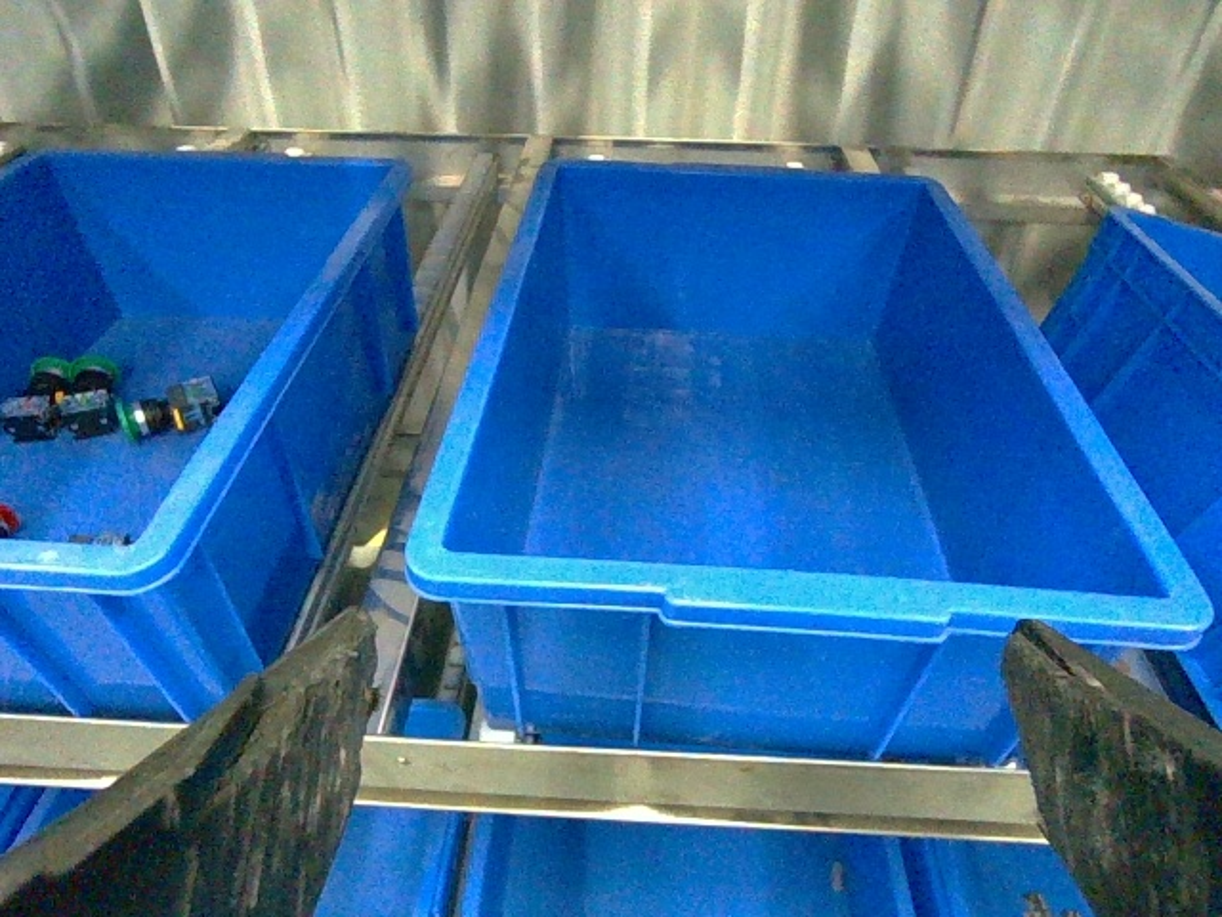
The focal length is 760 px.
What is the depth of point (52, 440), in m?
0.631
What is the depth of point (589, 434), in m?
0.674
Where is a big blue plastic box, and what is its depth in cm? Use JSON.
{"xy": [770, 459], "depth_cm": 65.0}
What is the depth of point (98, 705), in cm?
43.4
